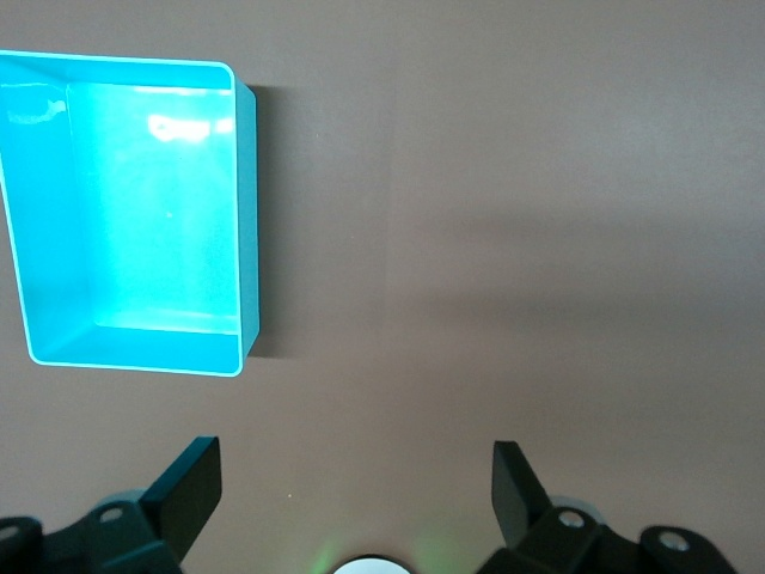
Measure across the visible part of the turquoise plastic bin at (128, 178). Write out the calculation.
True size: about 32.0 cm
Opposite edges: (129, 59), (129, 368)
Size in pixels = 368 - 59 = 309 px
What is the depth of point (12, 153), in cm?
47.2
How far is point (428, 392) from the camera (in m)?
0.617
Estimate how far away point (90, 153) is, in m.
0.549
